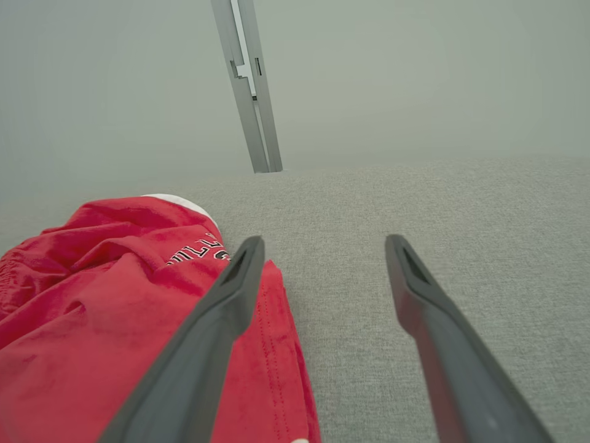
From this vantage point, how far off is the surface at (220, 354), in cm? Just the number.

7.3

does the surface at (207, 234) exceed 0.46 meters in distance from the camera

no

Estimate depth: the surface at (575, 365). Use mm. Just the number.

163

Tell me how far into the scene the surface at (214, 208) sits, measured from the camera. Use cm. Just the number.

37.3

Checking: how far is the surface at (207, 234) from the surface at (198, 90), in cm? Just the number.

54.6

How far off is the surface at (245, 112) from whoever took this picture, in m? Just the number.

0.715

